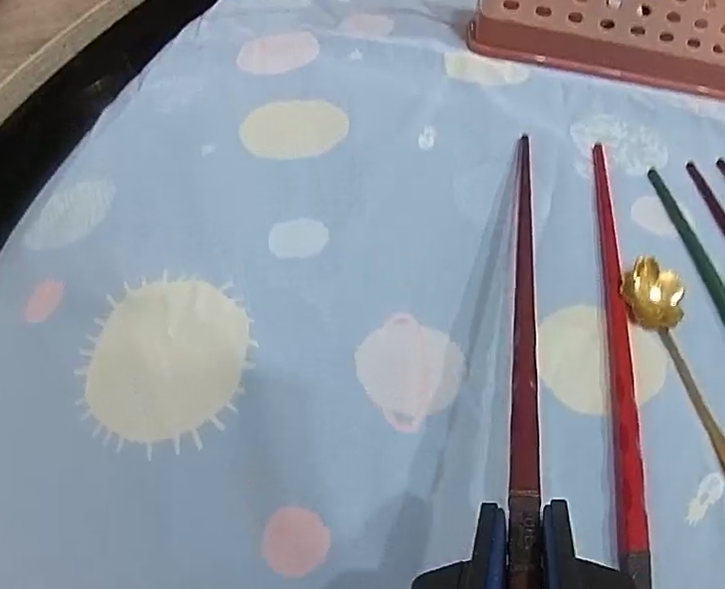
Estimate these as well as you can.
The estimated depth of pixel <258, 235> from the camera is 23.7 centimeters.
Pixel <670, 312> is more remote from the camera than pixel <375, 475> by 3.0 centimeters.
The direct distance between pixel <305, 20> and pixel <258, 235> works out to 21.1 centimeters.
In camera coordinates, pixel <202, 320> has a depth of 20.9 centimeters.
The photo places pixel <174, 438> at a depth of 17.8 centimeters.
